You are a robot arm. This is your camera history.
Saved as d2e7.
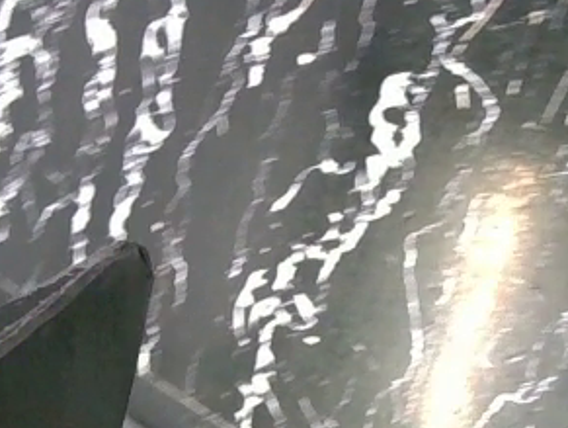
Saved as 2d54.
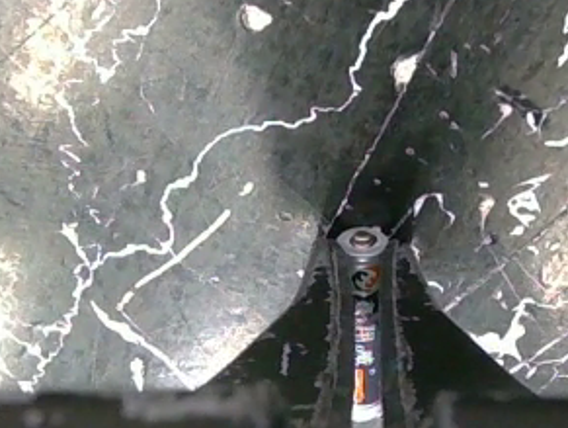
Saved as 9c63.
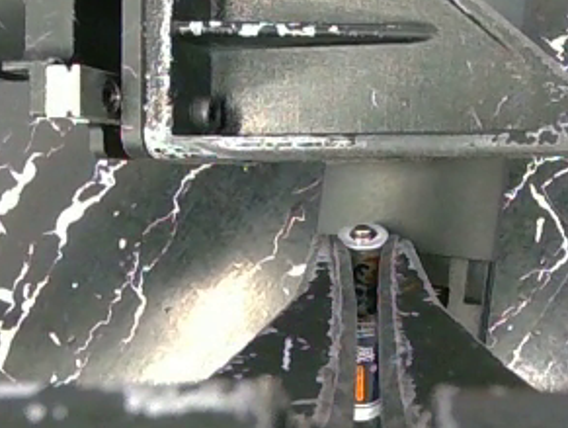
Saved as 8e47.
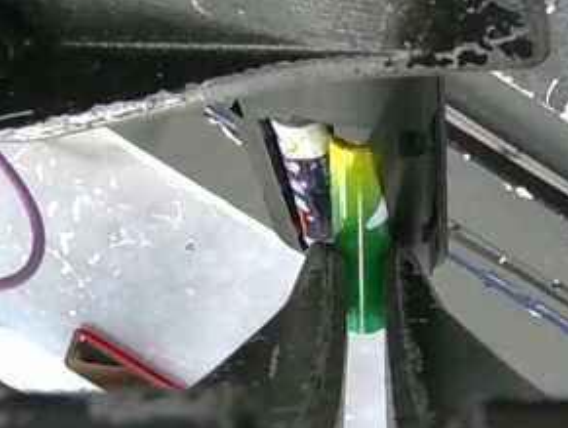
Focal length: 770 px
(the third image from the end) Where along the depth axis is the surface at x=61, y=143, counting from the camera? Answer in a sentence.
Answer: The z-distance from the camera to the surface at x=61, y=143 is 0.149 meters.
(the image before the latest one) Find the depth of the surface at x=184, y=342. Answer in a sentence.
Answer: The surface at x=184, y=342 has a depth from the camera of 0.368 meters.
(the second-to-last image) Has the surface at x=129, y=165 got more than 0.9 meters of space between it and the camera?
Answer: No.
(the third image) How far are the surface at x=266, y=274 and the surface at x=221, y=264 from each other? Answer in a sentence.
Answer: The real-world distance between the surface at x=266, y=274 and the surface at x=221, y=264 is approximately 0.022 meters.
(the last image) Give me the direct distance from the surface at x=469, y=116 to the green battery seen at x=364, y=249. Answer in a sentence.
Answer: The estimated distance from the green battery seen at x=364, y=249 to the surface at x=469, y=116 is 0.198 meters.
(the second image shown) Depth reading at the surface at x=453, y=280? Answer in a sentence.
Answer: The camera's distance to the surface at x=453, y=280 comes out to 0.152 meters.
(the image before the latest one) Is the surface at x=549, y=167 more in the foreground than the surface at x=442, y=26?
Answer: No.
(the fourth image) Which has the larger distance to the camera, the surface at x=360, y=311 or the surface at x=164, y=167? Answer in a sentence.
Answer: Of the pair the surface at x=360, y=311 and the surface at x=164, y=167, the one farther out is the surface at x=164, y=167.
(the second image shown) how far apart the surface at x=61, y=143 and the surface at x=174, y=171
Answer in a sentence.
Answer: The distance of the surface at x=61, y=143 from the surface at x=174, y=171 is about 0.022 meters.
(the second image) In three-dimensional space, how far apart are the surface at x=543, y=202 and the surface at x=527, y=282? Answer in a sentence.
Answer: Taking depth into account, the surface at x=543, y=202 and the surface at x=527, y=282 are 0.019 meters apart.
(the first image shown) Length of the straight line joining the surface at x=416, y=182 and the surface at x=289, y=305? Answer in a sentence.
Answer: The actual distance between the surface at x=416, y=182 and the surface at x=289, y=305 is close to 0.094 meters.
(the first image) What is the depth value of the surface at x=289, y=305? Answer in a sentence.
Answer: Seen from the camera, the surface at x=289, y=305 lies at a depth of 0.394 meters.
